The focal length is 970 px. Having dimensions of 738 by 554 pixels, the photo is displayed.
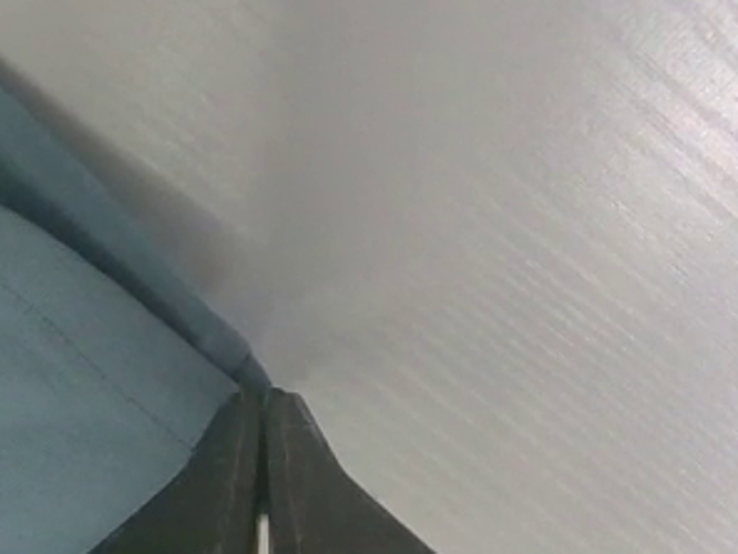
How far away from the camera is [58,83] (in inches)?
5.98

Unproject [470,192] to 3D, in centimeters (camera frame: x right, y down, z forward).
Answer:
(1.5, -1.3, 15.3)

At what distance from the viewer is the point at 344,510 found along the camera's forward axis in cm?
9.7

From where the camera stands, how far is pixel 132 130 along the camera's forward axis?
154 millimetres

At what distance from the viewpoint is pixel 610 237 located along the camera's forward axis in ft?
0.505

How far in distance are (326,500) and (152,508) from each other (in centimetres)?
1.8

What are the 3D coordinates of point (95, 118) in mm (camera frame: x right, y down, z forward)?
(-44, -26, 154)

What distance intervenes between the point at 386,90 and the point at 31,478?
0.089m

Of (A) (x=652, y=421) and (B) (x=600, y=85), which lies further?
(A) (x=652, y=421)

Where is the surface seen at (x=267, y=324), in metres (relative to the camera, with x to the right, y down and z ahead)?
(-0.018, 0.008, 0.169)

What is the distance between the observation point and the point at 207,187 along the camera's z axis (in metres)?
0.158

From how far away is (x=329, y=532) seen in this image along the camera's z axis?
3.55 inches

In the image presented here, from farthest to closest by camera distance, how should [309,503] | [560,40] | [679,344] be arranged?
[679,344] → [560,40] → [309,503]

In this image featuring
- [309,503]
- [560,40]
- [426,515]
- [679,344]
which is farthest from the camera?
[426,515]

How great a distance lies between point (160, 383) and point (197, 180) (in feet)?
0.114

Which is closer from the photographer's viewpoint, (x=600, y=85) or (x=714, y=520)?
(x=600, y=85)

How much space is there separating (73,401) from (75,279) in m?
0.022

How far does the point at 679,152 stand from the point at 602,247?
0.018 meters

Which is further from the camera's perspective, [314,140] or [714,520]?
[714,520]

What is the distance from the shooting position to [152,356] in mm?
158

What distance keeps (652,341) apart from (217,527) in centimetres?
9.4

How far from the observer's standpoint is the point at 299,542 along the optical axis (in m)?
0.087

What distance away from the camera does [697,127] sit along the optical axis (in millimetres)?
144
